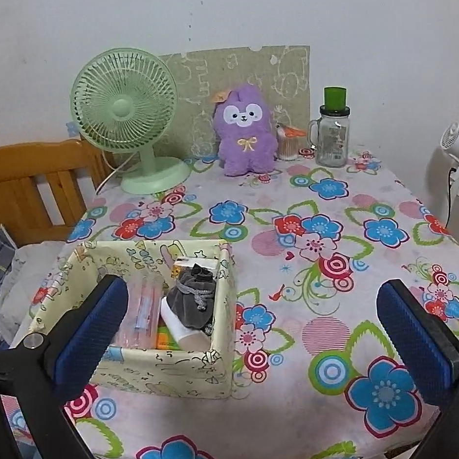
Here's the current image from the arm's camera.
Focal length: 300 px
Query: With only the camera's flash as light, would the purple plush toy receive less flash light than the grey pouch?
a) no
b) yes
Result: b)
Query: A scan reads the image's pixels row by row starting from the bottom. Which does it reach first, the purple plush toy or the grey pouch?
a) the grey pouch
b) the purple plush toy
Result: a)
